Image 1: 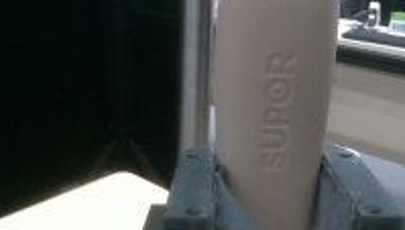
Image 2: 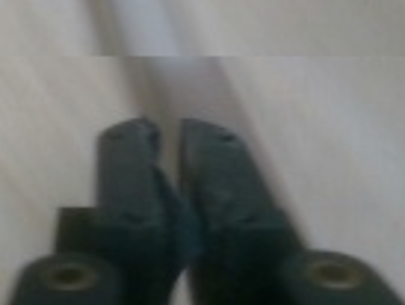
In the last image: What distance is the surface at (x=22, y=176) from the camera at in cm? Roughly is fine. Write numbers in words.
fifteen centimetres
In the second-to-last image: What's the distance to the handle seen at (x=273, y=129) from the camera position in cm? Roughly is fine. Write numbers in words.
nine centimetres
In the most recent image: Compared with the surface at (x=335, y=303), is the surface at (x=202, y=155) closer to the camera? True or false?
false
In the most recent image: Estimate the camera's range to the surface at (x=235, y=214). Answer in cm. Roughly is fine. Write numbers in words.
eight centimetres
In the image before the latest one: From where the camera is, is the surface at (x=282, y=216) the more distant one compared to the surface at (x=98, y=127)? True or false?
false
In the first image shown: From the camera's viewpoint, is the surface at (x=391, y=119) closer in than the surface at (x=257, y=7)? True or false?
false
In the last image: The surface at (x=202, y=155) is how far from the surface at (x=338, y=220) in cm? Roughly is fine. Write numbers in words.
eight centimetres
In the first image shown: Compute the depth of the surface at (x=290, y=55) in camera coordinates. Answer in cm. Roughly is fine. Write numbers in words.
eight centimetres
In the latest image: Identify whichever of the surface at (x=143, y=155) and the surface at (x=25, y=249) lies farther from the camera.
the surface at (x=25, y=249)
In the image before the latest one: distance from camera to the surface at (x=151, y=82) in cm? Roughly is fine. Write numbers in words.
one hundred fifty-eight centimetres
